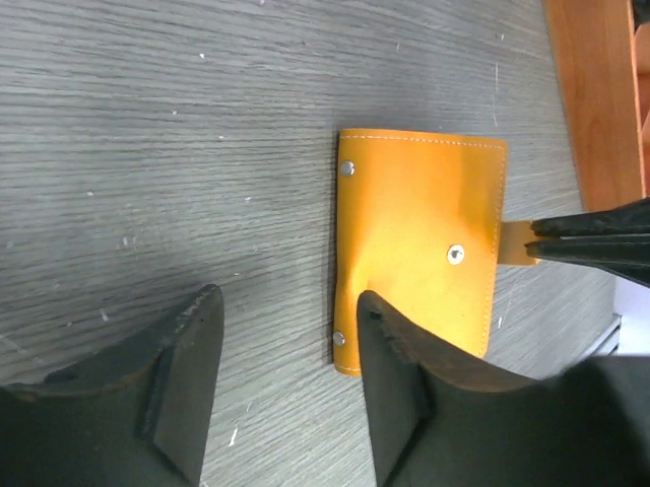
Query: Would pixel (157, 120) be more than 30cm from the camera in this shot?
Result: nope
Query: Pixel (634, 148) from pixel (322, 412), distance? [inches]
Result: That's roughly 13.3in.
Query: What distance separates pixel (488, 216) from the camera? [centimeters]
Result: About 19.2cm.
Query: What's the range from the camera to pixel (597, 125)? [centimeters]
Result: 36.8cm, roughly.
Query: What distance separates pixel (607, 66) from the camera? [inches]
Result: Maybe 12.9in.
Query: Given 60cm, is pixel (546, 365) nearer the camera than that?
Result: yep
